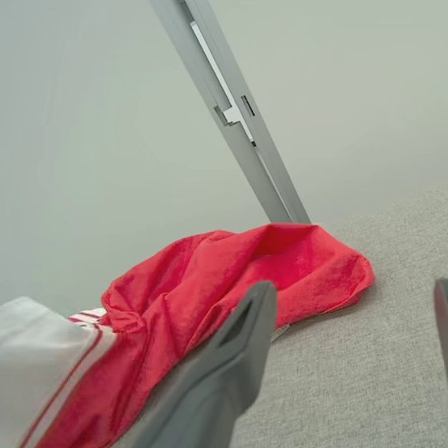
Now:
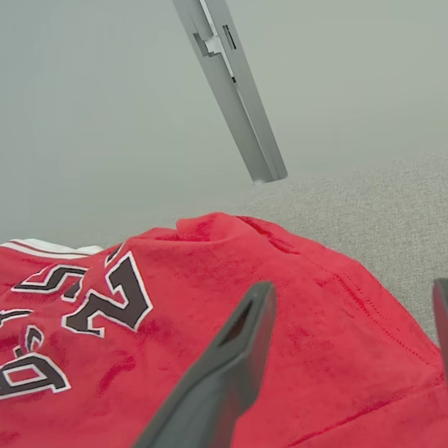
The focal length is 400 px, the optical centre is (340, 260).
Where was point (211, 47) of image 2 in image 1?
[229, 117]
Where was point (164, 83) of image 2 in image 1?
[189, 154]
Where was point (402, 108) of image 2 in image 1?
[415, 148]
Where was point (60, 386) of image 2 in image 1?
hidden
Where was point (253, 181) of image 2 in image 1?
hidden
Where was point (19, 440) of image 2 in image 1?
out of view
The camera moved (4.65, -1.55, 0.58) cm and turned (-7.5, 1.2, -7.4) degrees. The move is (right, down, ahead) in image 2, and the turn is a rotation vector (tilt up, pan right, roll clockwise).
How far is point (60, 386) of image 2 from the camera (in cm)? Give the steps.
Match in image 1: hidden, so can't triangulate
Depth by eye ≈ 24.1 cm
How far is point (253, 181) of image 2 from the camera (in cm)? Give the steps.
Match in image 1: hidden, so can't triangulate
Depth by eye ≈ 79.4 cm
